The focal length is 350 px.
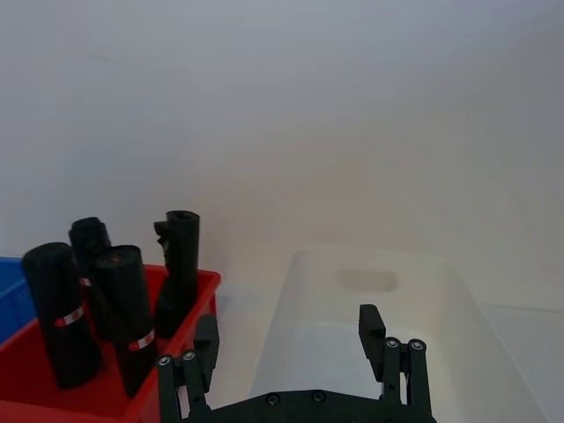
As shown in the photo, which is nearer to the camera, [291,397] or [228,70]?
[291,397]

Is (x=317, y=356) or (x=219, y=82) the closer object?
(x=317, y=356)

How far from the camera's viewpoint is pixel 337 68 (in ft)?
1.459

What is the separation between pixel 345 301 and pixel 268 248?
0.157 meters

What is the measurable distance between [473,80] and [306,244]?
0.313 m

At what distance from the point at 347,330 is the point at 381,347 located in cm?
33.7

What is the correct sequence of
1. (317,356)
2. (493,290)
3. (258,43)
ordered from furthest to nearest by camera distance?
(493,290)
(258,43)
(317,356)

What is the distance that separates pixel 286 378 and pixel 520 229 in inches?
14.47

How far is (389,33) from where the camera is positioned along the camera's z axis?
0.419m

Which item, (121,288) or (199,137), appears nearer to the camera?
(121,288)

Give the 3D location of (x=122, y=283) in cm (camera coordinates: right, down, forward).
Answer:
(-14.5, 6.6, 31.7)

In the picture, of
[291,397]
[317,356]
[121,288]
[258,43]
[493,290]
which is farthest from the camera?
[493,290]

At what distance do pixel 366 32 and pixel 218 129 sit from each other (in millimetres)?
236

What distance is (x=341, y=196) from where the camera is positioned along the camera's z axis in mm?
504

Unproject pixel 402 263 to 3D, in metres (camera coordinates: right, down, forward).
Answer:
(0.151, 0.063, 0.430)

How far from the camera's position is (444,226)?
488mm

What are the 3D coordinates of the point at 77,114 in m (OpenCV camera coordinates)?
(-0.320, -0.154, 0.540)

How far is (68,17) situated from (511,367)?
66.3cm

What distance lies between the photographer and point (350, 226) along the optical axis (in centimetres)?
51.7

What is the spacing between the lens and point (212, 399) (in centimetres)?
37.6

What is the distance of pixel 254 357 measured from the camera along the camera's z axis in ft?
1.419

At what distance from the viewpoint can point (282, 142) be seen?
49.3 centimetres

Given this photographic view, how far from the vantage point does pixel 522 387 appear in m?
0.247
